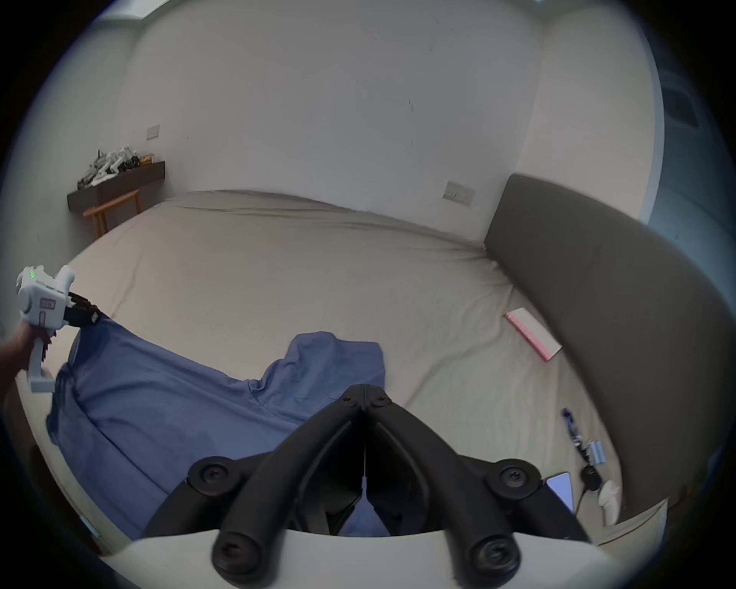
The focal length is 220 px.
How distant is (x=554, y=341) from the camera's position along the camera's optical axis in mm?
553

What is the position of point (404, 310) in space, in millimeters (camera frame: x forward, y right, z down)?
(538, 91, 38)

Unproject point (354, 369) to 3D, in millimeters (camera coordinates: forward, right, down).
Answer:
(363, -24, 130)

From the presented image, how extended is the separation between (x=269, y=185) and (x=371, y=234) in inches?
28.39

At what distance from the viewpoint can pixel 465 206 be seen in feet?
3.657

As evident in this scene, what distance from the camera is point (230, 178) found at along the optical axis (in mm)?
1038

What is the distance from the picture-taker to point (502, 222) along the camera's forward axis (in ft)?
3.288

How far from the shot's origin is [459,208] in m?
1.124

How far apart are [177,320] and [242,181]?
1084 millimetres

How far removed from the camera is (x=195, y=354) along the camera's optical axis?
0.991 feet

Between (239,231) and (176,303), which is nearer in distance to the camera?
(176,303)

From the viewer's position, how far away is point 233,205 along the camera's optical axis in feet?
2.911

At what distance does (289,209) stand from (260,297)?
66.4cm

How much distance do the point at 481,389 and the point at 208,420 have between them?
0.489 metres

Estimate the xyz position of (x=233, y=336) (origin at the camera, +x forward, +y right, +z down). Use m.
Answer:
(0.360, -0.257, 0.079)

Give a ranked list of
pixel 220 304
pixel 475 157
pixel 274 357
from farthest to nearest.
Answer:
pixel 475 157 > pixel 220 304 > pixel 274 357

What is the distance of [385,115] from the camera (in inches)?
33.72

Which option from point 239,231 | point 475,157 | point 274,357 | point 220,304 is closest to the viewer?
point 274,357

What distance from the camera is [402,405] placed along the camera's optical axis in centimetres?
32.9

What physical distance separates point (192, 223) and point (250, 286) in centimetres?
57.1

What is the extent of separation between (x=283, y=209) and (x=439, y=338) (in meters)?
0.893

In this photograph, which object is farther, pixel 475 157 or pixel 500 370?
pixel 475 157
